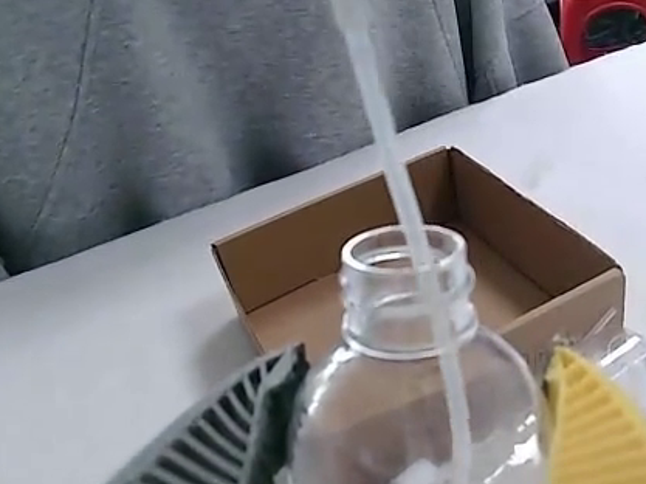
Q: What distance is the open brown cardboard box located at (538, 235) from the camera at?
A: 388 millimetres
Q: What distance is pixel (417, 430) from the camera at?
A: 108 millimetres
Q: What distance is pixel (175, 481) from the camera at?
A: 92 millimetres
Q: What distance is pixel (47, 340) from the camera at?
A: 477 millimetres
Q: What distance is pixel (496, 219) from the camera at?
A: 425 millimetres
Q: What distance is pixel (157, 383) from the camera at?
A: 405 millimetres
